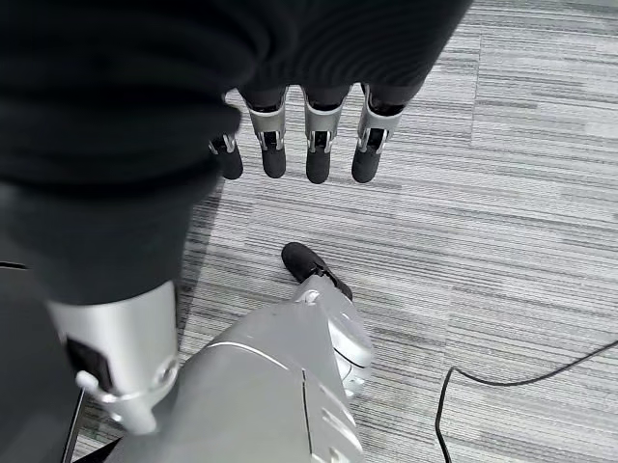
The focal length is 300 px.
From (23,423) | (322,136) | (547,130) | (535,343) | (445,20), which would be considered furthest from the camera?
(547,130)

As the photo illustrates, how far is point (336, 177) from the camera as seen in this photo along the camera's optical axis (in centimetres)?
70.3

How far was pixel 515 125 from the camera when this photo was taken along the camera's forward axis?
66.5 cm

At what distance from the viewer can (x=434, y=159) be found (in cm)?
67.6

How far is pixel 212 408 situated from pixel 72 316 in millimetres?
81

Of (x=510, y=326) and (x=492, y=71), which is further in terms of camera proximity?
(x=492, y=71)

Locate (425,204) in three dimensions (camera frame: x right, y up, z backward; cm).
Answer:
(27.9, 8.9, -65.7)

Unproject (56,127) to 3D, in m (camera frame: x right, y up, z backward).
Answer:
(-0.039, 0.019, -0.049)

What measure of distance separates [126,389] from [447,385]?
641 mm

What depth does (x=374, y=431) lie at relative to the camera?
22.88 inches

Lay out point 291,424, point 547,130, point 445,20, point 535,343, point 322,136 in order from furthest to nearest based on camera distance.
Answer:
1. point 547,130
2. point 535,343
3. point 322,136
4. point 291,424
5. point 445,20

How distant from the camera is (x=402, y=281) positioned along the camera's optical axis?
0.630 metres

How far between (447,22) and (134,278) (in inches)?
3.75

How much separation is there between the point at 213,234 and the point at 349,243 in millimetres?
317

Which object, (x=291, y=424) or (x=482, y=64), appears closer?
(x=291, y=424)

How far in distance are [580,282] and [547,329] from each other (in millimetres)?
113

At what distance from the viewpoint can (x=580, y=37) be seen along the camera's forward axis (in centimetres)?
68.4

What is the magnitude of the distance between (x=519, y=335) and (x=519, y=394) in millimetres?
106

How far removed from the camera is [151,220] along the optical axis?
0.212 feet

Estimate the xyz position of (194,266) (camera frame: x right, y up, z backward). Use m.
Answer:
(-0.236, -0.048, -0.713)

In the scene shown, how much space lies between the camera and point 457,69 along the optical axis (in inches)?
28.16

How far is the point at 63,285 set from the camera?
63 millimetres

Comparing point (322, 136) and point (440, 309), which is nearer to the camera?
point (322, 136)
